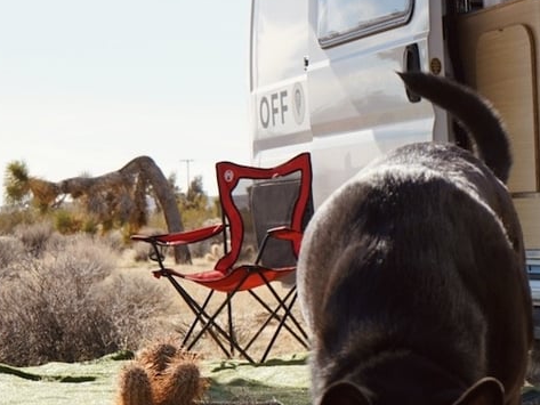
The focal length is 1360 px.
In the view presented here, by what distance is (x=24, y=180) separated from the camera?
1338 inches

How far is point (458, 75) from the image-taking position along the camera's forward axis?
6954mm

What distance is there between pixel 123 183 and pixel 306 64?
2209 cm

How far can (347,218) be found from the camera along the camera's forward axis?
3171 millimetres

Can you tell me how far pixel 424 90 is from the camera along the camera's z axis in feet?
14.3

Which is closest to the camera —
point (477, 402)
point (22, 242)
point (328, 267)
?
point (477, 402)

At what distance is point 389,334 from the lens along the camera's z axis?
8.83 ft

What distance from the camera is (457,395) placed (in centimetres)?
248

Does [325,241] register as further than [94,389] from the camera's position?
No

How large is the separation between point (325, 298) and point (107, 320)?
24.8 feet

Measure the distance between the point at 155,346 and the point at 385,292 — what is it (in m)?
3.99

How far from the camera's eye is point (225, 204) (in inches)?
376

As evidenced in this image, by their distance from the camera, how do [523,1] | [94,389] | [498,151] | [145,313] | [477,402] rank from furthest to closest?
[145,313] → [94,389] → [523,1] → [498,151] → [477,402]

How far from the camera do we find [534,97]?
21.8 feet

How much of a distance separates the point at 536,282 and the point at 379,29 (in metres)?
1.64

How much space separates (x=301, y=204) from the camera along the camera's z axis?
8.48m

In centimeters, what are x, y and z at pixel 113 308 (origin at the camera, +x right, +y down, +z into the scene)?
(-123, 84, 1079)

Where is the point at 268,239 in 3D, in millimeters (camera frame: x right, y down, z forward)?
(-6, 225, 8359)

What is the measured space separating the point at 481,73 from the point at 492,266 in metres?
4.03

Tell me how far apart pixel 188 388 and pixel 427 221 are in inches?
140

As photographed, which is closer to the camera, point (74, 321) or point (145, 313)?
point (74, 321)

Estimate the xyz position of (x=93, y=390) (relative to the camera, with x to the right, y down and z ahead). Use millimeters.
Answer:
(-1009, 1078, 7813)

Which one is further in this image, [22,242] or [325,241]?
[22,242]
